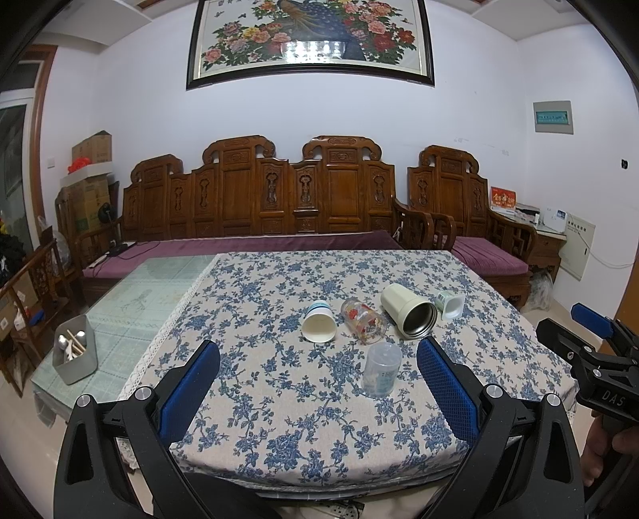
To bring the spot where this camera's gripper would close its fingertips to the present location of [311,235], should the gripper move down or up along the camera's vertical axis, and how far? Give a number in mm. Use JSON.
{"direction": "up", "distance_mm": 258}

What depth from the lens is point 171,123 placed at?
1.355m

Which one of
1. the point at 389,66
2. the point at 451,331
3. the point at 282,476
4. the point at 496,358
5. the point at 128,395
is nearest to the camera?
the point at 282,476

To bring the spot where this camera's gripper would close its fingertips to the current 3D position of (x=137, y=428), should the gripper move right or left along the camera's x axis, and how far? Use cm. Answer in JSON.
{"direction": "left", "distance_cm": 5.5}

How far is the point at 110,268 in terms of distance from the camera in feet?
3.525

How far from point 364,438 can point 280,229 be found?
1422mm

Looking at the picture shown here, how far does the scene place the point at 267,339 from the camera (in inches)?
19.92

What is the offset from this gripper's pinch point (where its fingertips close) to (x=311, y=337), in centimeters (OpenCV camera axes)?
(-1.5, 10.3, 36.5)

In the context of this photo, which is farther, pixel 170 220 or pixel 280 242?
pixel 170 220

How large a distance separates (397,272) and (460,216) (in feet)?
3.856

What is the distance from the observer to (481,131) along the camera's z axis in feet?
4.569

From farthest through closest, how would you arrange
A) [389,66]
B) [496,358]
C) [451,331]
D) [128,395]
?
[389,66]
[451,331]
[496,358]
[128,395]

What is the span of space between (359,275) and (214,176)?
1.300 metres

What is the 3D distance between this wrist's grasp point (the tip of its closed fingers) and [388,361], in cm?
25.6

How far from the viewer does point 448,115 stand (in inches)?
53.94

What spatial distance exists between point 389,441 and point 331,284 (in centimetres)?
49.3

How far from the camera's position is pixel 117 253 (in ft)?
4.246

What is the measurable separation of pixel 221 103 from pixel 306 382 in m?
1.790

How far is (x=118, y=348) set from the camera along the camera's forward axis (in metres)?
0.429

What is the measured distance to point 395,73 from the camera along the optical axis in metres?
1.253

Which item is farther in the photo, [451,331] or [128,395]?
[451,331]

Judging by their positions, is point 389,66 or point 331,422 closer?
point 331,422

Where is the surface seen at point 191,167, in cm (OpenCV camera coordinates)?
(-93.4, -76.3, 150.3)

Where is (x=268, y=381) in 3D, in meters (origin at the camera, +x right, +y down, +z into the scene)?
(-0.089, 0.194, 0.395)

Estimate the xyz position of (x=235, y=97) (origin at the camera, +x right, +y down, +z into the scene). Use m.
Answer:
(-0.585, -1.211, 1.322)

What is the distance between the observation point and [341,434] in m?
0.305

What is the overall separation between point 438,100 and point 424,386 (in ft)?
6.182
